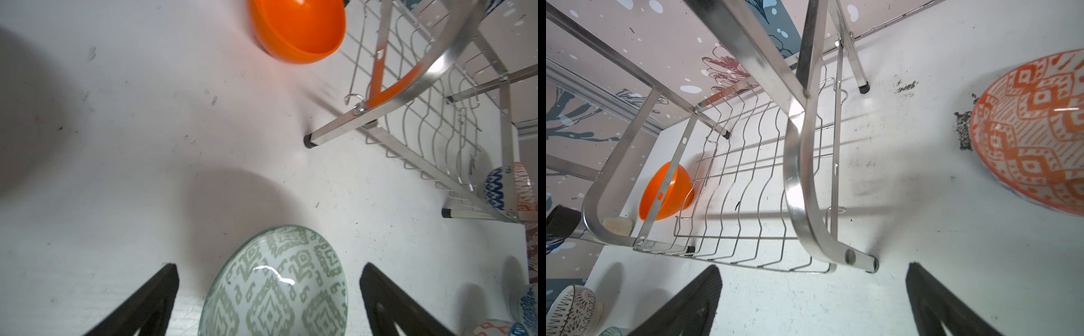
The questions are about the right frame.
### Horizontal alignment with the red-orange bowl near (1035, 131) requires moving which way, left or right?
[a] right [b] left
[a] right

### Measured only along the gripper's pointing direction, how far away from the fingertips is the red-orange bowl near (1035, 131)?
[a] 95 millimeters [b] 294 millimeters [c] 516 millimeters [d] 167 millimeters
[a] 95 millimeters

